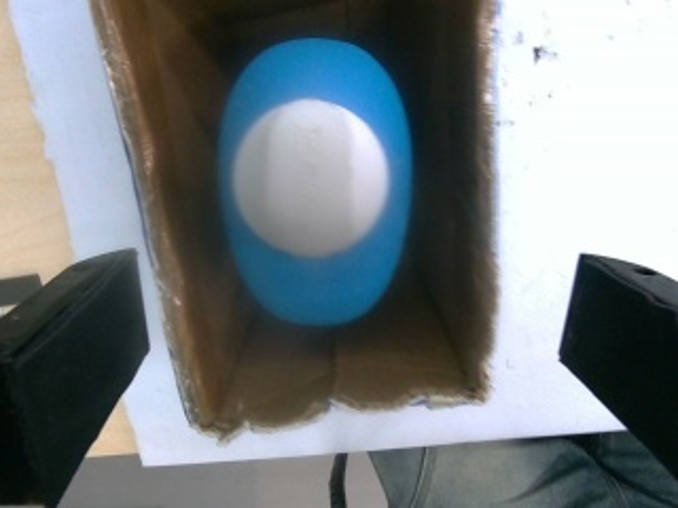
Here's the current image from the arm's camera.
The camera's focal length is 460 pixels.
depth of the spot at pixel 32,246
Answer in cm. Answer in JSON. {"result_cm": 31.5}
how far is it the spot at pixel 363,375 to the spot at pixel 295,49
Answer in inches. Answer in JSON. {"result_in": 4.1}
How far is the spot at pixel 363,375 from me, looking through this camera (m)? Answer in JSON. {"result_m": 0.157}
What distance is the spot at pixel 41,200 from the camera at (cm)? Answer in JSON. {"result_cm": 30.5}
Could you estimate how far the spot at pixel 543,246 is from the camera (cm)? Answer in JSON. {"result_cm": 29.7}
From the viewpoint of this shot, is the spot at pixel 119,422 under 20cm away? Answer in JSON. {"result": false}
